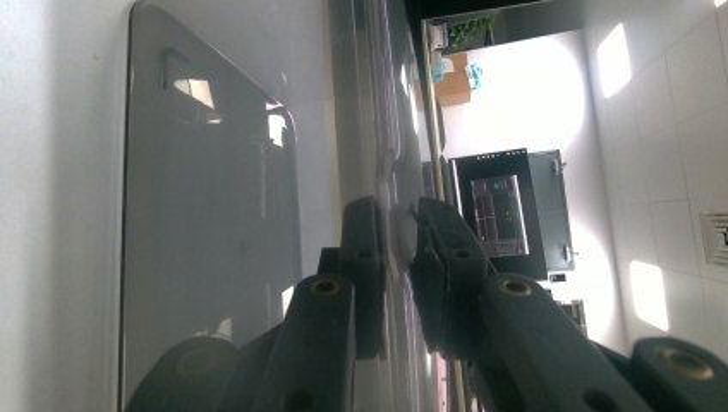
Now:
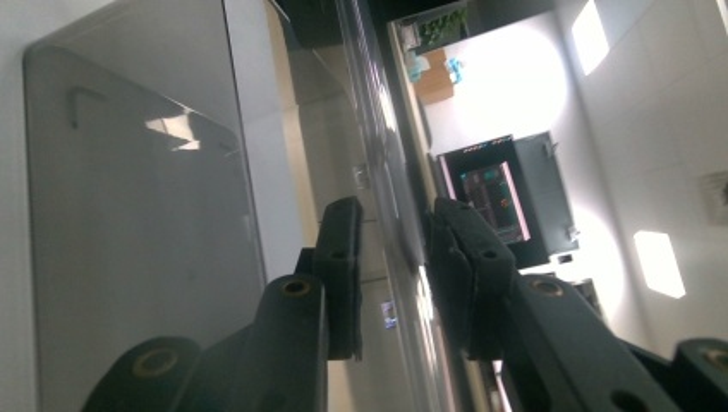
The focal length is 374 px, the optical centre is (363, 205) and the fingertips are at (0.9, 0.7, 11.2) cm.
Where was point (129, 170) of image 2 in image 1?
[203, 137]
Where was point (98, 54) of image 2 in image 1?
[190, 17]
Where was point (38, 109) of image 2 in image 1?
[139, 65]
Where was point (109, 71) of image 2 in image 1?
[194, 35]
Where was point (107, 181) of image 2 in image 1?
[185, 145]
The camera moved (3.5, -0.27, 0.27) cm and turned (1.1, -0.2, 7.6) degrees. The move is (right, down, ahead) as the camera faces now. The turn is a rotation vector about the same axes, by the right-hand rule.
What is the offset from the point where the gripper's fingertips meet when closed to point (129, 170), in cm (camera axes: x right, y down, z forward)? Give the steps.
Same point in image 1: (203, 137)
Lens distortion: small
With the camera's turn undone = (203, 137) rotated by (-1.1, 0.2, -7.6) degrees = (198, 166)
Shift in x = 198 − 129 = 69 px
Pixels from centre = 198 − 363 = -165 px
Depth = (focal length × move right − pixels from centre × move ahead) / shift = (374 × 3.5 − (-165) × 0.27) / 69 = (1309 − (-44.55)) / 69 = 1353.55 / 69 = 19.6 cm
Right of the camera = (x − centre x) × depth / focal length = (129 − 363) × 19.6 / 374 = -12.3 cm
Down from the camera = (y − centre y) × depth / focal length = (170 − 205) × 19.6 / 374 = -1.8 cm
Offset = (right, down, depth) − fingertips = (-12.3, -1.8, 19.6) − (0.9, 0.7, 11.2) = (-13.2, -2.5, 8.4) cm
Would the fingertips close on that exact spot? no
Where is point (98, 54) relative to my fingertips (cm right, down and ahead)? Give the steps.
Same point in image 1: (190, 17)
Lens distortion: small
With the camera's turn undone = (190, 17) rotated by (-1.1, 0.2, -7.6) degrees = (170, 50)
Shift in x = 170 − 98 = 72 px
Pixels from centre = 170 − 363 = -193 px
Depth = (focal length × move right − pixels from centre × move ahead) / shift = (374 × 3.5 − (-193) × 0.27) / 72 = (1309 − (-52.11)) / 72 = 1361.11 / 72 = 18.9 cm
Right of the camera = (x − centre x) × depth / focal length = (98 − 363) × 18.9 / 374 = -13.4 cm
Down from the camera = (y − centre y) × depth / focal length = (54 − 205) × 18.9 / 374 = -7.6 cm
Offset = (right, down, depth) − fingertips = (-13.4, -7.6, 18.9) − (0.9, 0.7, 11.2) = (-14.3, -8.3, 7.7) cm
Would the fingertips close on that exact spot? no
